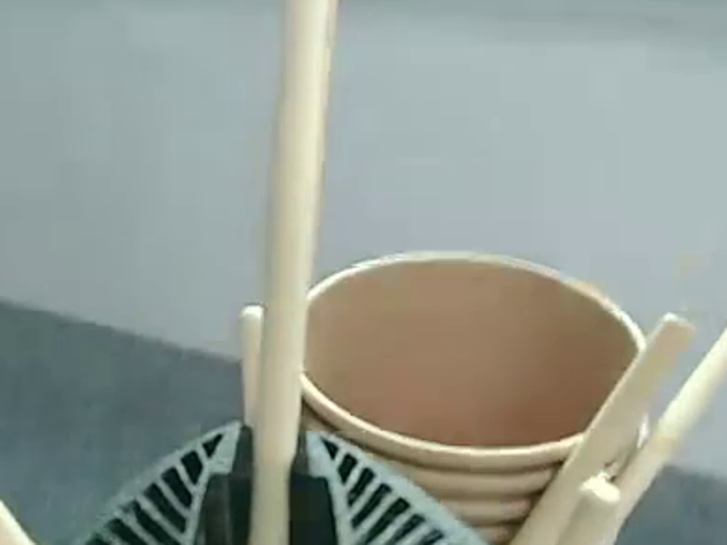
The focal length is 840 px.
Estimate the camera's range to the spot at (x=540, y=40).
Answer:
about 39.4cm
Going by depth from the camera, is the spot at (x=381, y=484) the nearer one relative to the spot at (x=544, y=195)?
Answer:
yes
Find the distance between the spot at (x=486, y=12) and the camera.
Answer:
about 40.0cm
